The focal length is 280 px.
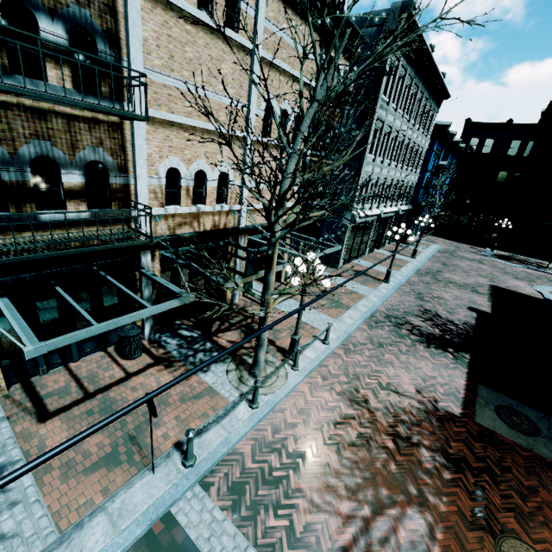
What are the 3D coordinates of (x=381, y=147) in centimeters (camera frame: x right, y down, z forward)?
(675, -823, 1762)

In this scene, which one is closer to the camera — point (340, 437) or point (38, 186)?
point (38, 186)

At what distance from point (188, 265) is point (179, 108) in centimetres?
433

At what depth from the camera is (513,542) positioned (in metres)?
5.28

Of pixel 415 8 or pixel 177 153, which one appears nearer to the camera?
pixel 177 153

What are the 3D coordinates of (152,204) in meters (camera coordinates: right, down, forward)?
(-3.54, -2.04, 7.90)

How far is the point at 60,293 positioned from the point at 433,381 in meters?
10.9

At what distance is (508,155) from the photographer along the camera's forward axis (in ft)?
125

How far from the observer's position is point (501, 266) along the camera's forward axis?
25562mm

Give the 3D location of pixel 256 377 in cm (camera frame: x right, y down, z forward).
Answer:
(-57, 297, 810)

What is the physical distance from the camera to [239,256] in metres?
9.26

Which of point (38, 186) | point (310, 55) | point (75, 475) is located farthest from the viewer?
point (310, 55)

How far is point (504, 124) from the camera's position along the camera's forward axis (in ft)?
123

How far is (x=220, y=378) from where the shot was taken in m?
7.96

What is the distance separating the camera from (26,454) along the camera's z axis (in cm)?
545

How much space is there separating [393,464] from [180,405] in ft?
17.3

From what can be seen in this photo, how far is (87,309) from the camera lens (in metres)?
7.73

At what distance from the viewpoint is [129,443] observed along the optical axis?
19.4 feet

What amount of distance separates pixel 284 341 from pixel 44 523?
7107 millimetres

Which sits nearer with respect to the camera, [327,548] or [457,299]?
[327,548]

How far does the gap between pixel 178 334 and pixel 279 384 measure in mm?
3978

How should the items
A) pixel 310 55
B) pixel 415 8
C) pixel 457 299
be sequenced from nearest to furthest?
pixel 310 55 < pixel 415 8 < pixel 457 299

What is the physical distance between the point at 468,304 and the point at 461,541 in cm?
1366
